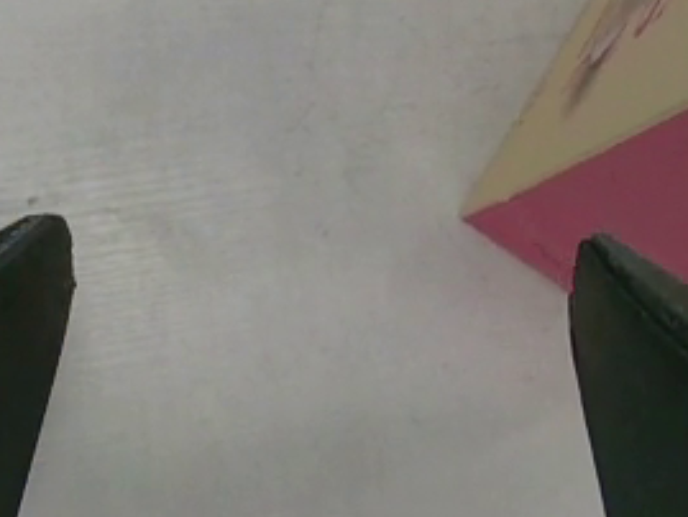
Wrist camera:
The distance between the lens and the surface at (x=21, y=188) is 383 millimeters.
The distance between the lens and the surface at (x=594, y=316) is 135 millimeters.
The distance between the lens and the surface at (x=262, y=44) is 407 millimeters.
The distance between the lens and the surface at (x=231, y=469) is 390 millimeters.
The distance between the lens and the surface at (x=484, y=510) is 409 millimeters.
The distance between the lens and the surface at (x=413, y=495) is 404 millimeters.
